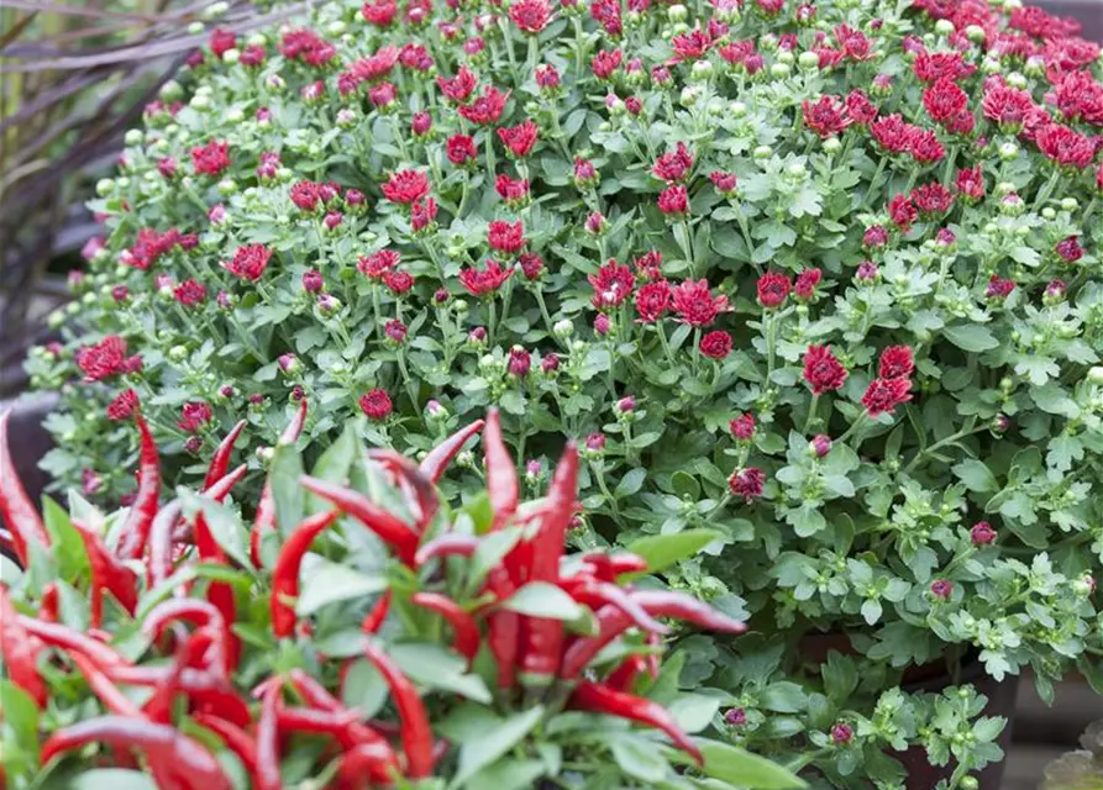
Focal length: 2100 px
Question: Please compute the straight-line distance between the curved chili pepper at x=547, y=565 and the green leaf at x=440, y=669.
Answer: About 44 mm, straight-line.

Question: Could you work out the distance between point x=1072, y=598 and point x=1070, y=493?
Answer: Roughly 39 mm in a straight line.

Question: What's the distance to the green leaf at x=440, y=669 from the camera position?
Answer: 547 mm.

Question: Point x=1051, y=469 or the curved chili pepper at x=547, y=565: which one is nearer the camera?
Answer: The curved chili pepper at x=547, y=565 is closer.

